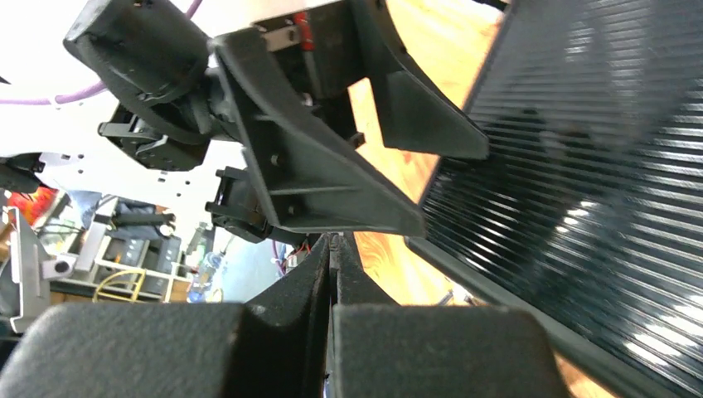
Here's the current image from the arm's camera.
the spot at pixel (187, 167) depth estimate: 12 in
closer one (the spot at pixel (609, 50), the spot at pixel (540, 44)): The spot at pixel (609, 50)
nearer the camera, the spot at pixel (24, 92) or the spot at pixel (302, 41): The spot at pixel (302, 41)
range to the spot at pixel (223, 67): 6 in
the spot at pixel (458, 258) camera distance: 11 in
